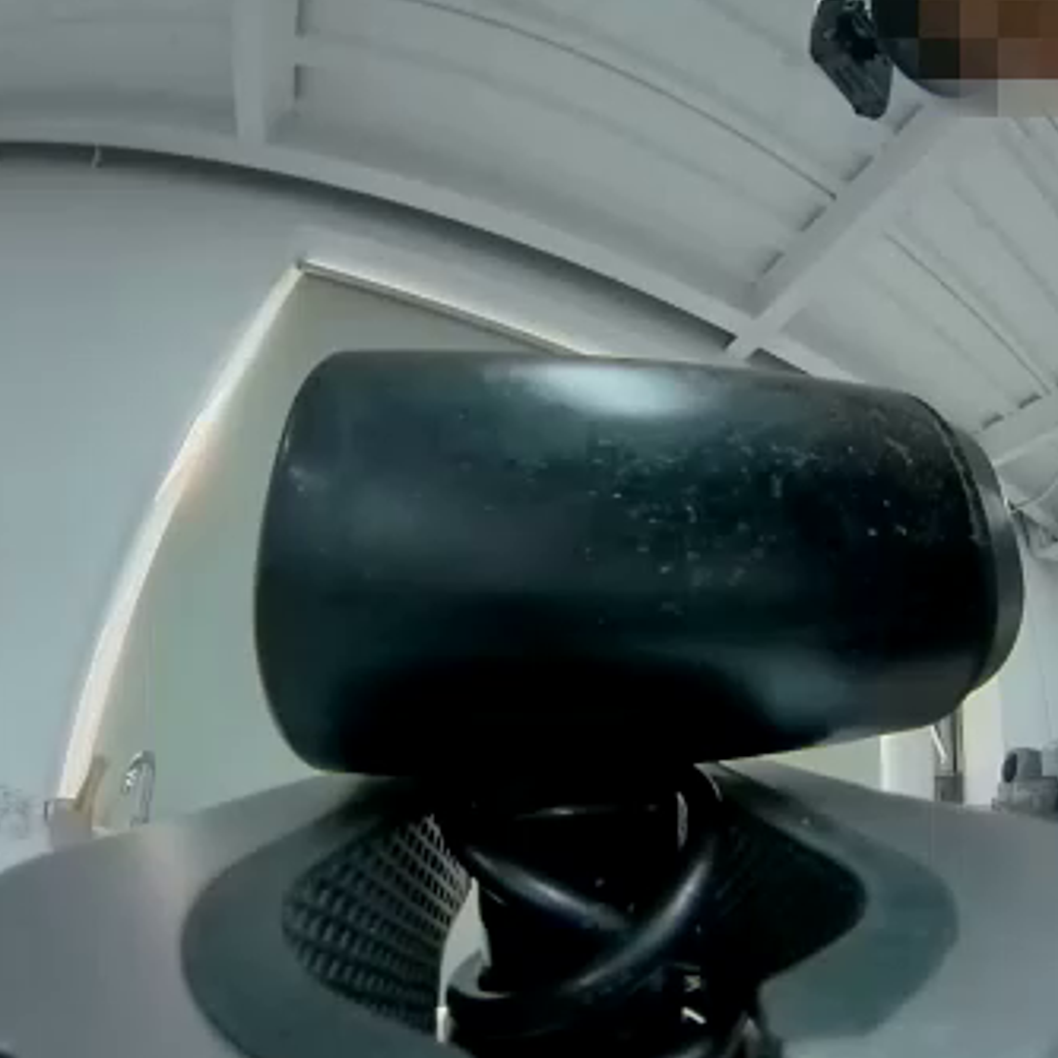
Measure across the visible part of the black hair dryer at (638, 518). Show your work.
True span ≈ 7.5 cm
Edge pixels: (638, 359), (638, 761)
Span in the image = 761 - 359 = 402 px
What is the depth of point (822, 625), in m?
0.074
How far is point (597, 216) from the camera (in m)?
1.675
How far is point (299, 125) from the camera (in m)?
1.274
